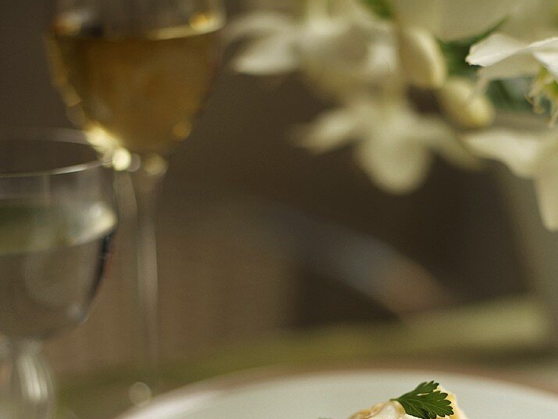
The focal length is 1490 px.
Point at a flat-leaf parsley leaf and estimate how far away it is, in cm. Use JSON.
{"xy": [426, 401], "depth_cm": 51.9}
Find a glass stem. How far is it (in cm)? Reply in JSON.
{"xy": [148, 261], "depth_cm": 67.1}
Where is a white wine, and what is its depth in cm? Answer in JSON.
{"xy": [136, 80], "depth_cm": 62.0}
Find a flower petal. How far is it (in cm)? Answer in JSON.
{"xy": [512, 148], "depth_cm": 59.9}
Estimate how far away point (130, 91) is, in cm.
62.2
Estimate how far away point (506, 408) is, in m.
0.58
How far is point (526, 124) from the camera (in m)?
0.67
